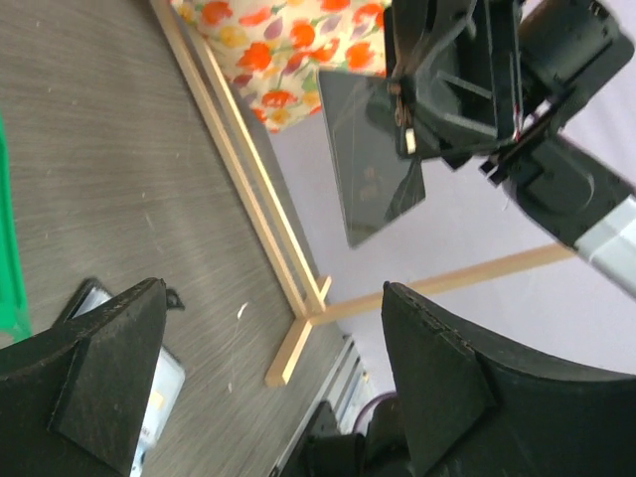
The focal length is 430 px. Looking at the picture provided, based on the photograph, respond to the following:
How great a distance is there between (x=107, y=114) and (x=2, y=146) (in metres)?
0.163

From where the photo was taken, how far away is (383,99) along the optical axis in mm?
186

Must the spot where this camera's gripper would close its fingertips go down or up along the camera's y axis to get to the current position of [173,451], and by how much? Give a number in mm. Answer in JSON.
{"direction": "down", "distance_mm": 138}

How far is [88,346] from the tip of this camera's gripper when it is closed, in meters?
0.071

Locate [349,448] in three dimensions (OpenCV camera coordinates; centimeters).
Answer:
(3.2, 22.1, 45.2)

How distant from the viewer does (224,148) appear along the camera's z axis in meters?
0.524

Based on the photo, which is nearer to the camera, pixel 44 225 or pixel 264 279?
pixel 44 225

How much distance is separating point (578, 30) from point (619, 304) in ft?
1.740

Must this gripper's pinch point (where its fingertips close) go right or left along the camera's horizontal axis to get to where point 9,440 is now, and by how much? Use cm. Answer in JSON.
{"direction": "left", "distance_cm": 3.0}

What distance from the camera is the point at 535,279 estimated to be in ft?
2.280

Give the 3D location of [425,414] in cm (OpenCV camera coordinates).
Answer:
(2.6, 4.3, 10.7)

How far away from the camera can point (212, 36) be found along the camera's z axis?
18.54 inches

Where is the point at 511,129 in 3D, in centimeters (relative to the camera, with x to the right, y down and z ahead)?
(10.1, -5.7, 23.4)

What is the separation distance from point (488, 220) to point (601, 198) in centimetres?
39.3

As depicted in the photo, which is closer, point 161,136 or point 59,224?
point 59,224

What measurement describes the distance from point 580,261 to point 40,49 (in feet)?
2.396

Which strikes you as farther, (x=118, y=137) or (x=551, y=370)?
(x=118, y=137)

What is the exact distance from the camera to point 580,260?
677 millimetres

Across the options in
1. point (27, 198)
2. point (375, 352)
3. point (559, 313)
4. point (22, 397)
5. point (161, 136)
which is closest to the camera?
point (22, 397)

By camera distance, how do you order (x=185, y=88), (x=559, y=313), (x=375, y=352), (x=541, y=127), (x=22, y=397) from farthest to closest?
(x=375, y=352), (x=559, y=313), (x=185, y=88), (x=541, y=127), (x=22, y=397)

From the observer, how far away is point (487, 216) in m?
0.696

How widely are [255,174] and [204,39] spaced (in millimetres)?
164

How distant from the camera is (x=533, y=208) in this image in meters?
0.321

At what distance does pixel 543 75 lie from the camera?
302 millimetres

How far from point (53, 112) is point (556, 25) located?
0.354m

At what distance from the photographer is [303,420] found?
0.508 meters

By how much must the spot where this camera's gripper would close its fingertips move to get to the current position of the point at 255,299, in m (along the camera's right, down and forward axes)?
(-0.058, 0.053, 0.348)
